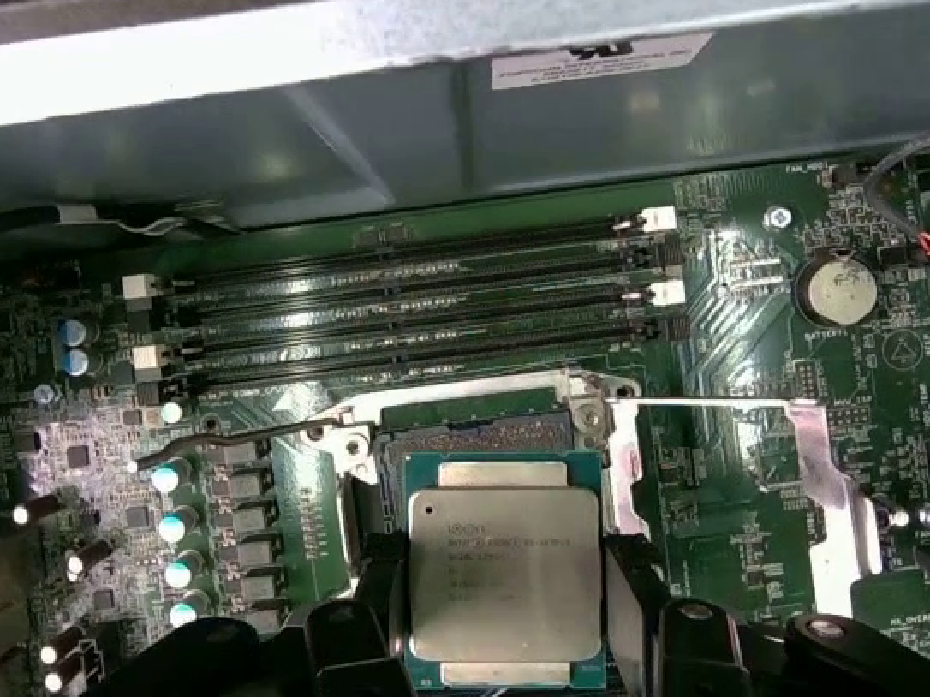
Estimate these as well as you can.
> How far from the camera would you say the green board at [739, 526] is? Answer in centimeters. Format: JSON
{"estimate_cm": 20}
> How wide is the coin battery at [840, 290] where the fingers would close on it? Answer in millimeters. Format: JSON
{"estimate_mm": 23}
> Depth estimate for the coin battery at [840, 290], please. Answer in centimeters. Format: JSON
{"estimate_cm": 20}
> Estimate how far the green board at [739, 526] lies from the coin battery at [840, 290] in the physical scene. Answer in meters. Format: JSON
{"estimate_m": 0.08}
